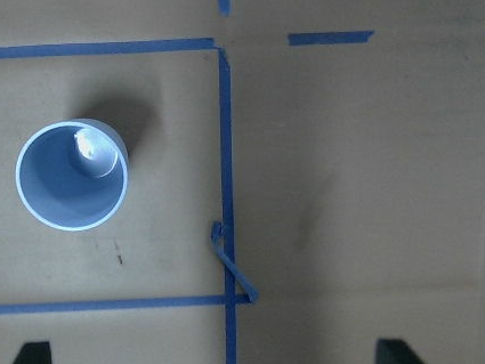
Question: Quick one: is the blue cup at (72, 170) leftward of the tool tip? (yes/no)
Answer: yes

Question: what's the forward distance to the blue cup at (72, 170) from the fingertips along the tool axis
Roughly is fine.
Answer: approx. 31 centimeters

